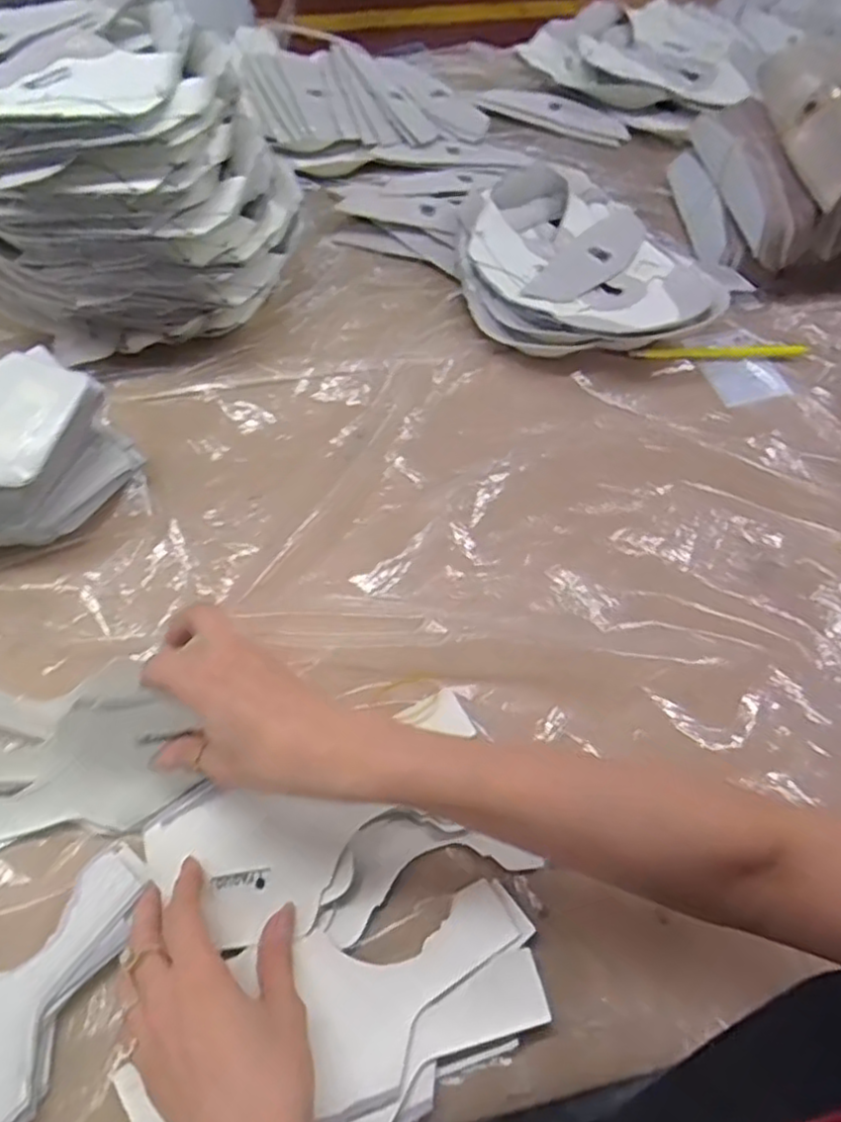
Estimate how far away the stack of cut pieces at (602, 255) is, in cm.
67.5
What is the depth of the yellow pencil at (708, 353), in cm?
66.0
